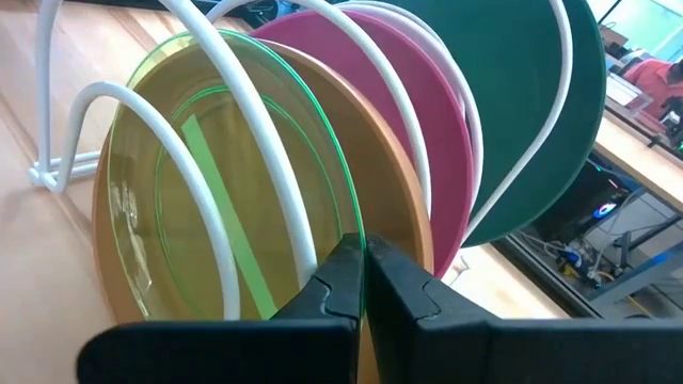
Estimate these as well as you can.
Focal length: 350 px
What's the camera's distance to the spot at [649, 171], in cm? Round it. 142 cm
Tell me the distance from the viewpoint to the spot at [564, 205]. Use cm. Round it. 221 cm
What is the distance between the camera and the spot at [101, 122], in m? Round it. 0.29 m
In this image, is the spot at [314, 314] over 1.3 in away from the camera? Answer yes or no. yes
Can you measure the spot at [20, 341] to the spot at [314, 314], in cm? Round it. 20 cm
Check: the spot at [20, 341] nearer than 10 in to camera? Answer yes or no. yes
